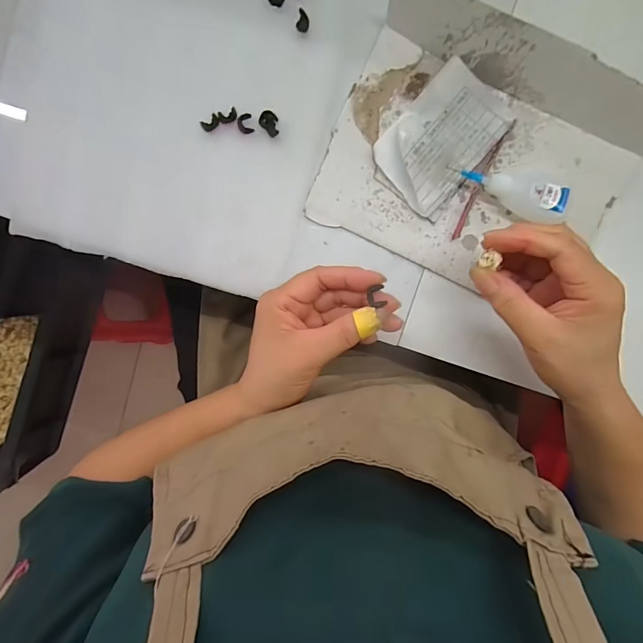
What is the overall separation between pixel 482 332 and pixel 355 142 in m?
0.19

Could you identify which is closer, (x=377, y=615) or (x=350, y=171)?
(x=377, y=615)

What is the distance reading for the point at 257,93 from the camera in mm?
315

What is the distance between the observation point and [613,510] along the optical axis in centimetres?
28.7

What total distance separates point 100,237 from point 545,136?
38.6 centimetres

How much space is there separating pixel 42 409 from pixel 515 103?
0.72 metres

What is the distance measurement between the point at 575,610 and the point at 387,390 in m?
0.14

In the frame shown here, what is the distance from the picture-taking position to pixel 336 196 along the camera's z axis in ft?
1.05

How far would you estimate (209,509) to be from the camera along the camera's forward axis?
20.6cm

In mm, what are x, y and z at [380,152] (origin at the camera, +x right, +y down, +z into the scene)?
(48, -139, 306)

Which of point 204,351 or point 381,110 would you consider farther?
point 204,351

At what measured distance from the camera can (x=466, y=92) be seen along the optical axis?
0.997ft

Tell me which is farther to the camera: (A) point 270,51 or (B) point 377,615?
(A) point 270,51

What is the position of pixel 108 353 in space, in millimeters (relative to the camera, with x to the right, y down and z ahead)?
(-604, 90, 1058)

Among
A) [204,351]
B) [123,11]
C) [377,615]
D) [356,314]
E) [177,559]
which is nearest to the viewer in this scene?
[377,615]

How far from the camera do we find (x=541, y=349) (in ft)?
0.79

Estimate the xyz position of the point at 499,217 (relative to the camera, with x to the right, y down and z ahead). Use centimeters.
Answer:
(15.0, -8.8, 31.5)

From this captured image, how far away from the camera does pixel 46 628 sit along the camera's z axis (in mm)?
181

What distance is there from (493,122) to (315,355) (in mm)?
242

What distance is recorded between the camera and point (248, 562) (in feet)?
0.61

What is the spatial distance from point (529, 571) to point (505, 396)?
31.0cm

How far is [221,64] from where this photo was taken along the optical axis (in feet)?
1.02

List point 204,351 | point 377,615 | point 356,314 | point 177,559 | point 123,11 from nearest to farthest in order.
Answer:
point 377,615
point 177,559
point 356,314
point 123,11
point 204,351
